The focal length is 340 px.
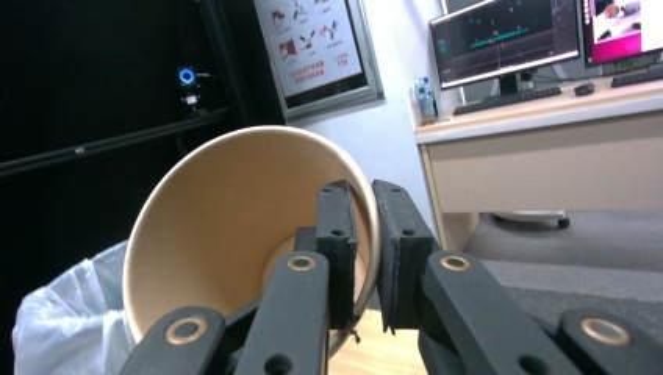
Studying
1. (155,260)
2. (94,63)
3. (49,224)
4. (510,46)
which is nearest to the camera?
(155,260)

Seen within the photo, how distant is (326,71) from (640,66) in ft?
4.198

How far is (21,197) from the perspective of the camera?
1062mm

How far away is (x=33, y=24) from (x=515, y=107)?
176.7 cm

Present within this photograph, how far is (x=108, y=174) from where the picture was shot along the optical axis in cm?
125.6

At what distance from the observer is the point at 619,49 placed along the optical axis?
51.06 inches

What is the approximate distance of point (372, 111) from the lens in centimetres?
158.3

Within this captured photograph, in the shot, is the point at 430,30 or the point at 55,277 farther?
the point at 430,30

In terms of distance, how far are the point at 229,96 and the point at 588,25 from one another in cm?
152.5

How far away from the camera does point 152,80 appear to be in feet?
4.556

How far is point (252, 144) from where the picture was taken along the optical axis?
15.0 centimetres

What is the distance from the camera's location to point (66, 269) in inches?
45.22

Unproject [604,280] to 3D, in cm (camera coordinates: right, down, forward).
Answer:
(107.0, 36.5, 131.8)

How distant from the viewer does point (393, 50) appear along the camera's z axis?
1438 mm

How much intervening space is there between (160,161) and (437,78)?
1370 millimetres

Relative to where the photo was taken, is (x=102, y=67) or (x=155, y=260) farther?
(x=102, y=67)

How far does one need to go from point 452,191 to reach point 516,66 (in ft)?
2.118

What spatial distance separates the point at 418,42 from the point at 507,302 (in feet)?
5.646

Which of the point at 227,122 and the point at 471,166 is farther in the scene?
the point at 227,122

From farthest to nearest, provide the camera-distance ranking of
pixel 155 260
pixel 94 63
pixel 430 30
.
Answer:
1. pixel 430 30
2. pixel 94 63
3. pixel 155 260

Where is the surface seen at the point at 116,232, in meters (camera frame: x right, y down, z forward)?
(-0.805, 0.169, 1.269)

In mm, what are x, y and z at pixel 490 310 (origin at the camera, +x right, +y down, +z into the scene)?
(27, 21, 56)

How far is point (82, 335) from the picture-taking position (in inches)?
9.24
